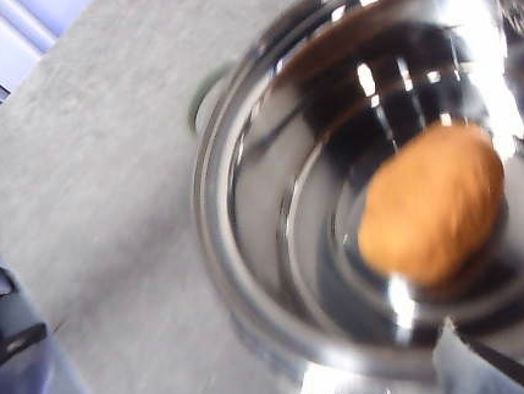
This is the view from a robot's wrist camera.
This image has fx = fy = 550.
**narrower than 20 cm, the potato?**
yes

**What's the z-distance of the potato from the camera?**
The potato sits about 27.6 cm away.

